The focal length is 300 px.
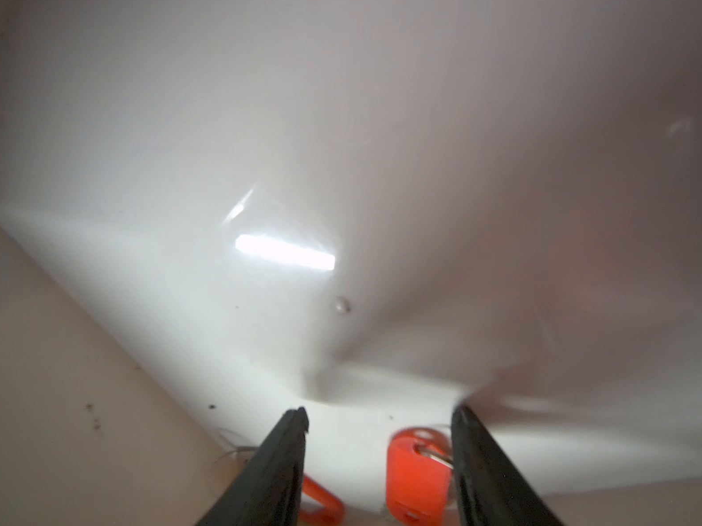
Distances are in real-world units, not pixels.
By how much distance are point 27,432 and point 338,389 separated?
90mm

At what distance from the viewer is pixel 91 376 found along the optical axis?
0.358 ft

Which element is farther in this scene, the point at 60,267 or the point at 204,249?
the point at 60,267

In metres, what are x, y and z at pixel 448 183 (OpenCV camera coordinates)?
(0.019, -0.014, 0.057)

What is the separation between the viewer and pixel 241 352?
0.10 meters

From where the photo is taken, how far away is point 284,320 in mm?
88

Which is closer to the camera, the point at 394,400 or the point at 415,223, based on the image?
the point at 415,223

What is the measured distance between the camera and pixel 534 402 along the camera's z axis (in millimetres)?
76

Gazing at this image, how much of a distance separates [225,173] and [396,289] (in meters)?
0.04

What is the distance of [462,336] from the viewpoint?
2.84 inches

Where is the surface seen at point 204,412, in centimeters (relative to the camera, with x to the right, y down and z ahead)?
(-5.7, 5.5, 12.3)

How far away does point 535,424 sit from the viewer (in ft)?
0.26

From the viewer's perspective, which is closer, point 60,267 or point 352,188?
point 352,188

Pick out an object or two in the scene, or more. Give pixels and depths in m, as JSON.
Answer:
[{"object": "red-tagged key", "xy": [416, 477], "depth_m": 0.099}]

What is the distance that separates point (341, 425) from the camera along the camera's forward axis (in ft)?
0.34

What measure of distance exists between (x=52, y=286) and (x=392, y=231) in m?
0.12

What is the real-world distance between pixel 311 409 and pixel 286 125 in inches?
3.35

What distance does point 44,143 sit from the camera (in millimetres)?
76
